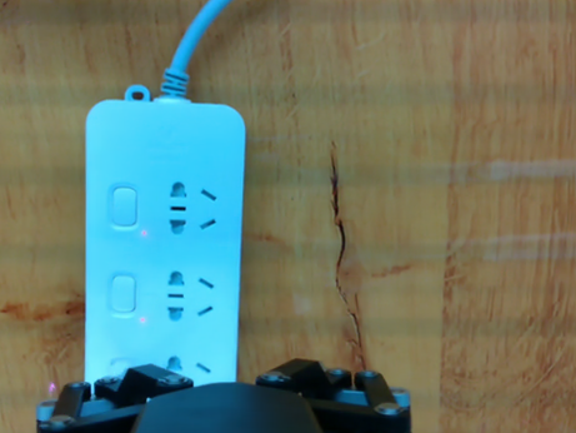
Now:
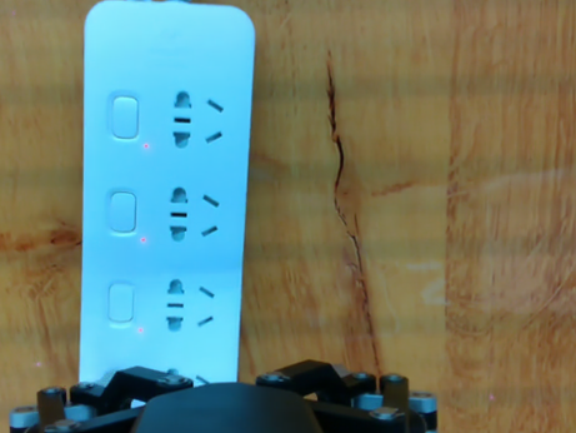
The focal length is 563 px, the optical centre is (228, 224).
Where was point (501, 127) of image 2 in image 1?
[497, 215]
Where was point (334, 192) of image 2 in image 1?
[336, 271]
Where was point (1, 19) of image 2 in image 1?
[25, 106]
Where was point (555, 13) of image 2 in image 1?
[553, 108]
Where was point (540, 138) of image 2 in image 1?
[535, 226]
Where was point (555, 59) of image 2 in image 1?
[551, 152]
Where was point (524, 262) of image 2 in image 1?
[517, 342]
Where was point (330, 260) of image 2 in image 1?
[330, 336]
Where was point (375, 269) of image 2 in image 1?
[373, 345]
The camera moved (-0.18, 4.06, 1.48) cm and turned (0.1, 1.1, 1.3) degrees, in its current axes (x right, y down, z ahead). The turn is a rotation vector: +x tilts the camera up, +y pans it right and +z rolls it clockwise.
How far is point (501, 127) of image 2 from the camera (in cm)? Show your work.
Same point in image 1: (497, 215)
Lens distortion: small
With the camera's turn undone = (497, 215) rotated by (-0.1, -1.1, -1.3) degrees = (484, 210)
Parallax in y = 210 − 127 = 83 px
Pixels from centre = 210 − 224 = -14 px
Depth = (focal length × move down − pixels from centre × move ahead) ÷ parallax = (563 × 4.06 − (-14) × 1.48) ÷ 83 = (2285.78 − (-20.72)) ÷ 83 = 2306.5 ÷ 83 = 27.8 cm
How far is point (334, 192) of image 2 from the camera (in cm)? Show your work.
Same point in image 1: (336, 271)
Lens distortion: small
With the camera's turn undone = (336, 271) rotated by (-0.1, -1.1, -1.3) degrees = (326, 269)
Parallax in y = 269 − 192 = 77 px
Pixels from centre = 269 − 224 = 45 px
Depth = (focal length × move down − pixels from centre × move ahead) ÷ parallax = (563 × 4.06 − 45 × 1.48) ÷ 77 = (2285.78 − 66.6) ÷ 77 = 2219.18 ÷ 77 = 28.8 cm
